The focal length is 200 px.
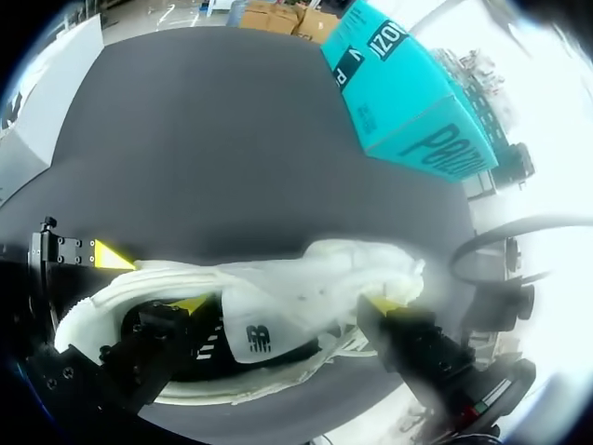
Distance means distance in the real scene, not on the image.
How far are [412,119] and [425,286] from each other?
25.9 centimetres

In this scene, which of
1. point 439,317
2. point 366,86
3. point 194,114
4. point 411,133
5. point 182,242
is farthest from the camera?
point 439,317

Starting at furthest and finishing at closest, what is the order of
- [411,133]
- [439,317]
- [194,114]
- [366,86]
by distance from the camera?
[439,317] → [366,86] → [411,133] → [194,114]

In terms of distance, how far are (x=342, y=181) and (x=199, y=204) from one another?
0.526ft

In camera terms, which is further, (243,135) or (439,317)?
(439,317)

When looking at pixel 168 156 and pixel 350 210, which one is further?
pixel 350 210

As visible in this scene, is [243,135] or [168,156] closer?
[168,156]

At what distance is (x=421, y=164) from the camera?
0.288m

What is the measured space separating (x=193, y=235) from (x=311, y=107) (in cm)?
21.8

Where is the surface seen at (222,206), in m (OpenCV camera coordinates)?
(-0.067, -0.015, 0.167)

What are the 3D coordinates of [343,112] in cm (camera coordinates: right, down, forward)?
(7.4, -16.9, 26.1)

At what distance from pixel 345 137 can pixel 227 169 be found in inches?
6.58

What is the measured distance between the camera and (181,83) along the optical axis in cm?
16.8

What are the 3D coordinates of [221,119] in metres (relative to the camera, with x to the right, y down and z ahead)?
(-0.081, -0.112, 0.181)

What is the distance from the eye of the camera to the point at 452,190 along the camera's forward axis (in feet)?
1.285

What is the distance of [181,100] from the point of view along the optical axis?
0.165 m

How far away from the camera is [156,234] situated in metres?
0.138

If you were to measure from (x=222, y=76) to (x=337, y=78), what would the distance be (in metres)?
0.192

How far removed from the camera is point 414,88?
0.151 metres

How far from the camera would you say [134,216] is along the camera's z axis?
0.131m

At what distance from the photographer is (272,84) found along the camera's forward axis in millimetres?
219

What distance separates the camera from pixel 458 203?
15.60 inches

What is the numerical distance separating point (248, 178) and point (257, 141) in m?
0.046
